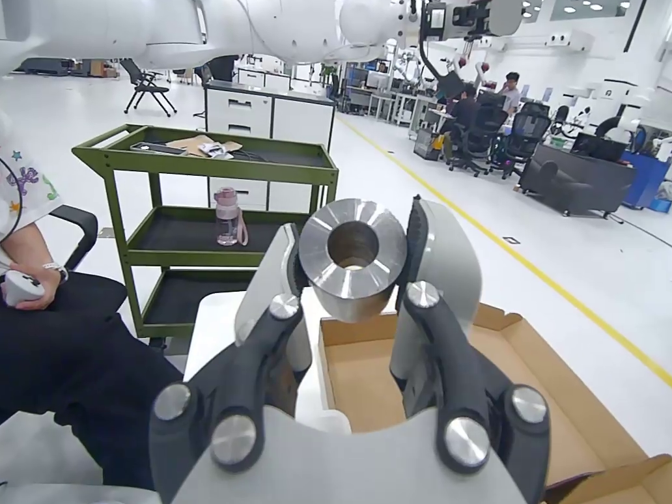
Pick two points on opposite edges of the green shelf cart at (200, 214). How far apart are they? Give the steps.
Physical size ≈ 70.1 cm
Edge pixels: (117, 244), (335, 167)
Size in pixels = √((335 - 117)² + (244 - 167)²) = 231 px
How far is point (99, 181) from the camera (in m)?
2.28
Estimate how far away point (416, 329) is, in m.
0.09
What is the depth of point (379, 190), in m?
3.20
